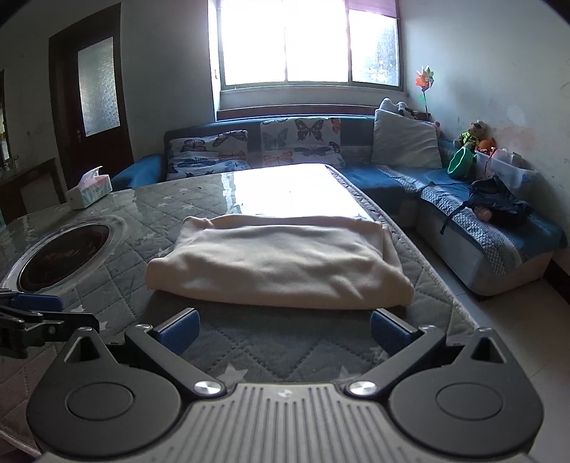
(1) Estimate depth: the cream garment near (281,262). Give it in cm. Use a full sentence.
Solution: The camera is separated from the cream garment near (281,262) by 28 centimetres.
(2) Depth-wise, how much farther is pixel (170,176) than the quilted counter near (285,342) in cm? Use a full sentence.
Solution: The additional distance from the camera to pixel (170,176), beyond the quilted counter near (285,342), is 144 centimetres.
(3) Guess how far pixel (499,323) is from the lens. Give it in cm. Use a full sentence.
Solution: From where the picture was taken, pixel (499,323) is about 93 centimetres away.
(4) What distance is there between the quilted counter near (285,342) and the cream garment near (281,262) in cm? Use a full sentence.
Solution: The distance from the quilted counter near (285,342) to the cream garment near (281,262) is 9 centimetres.
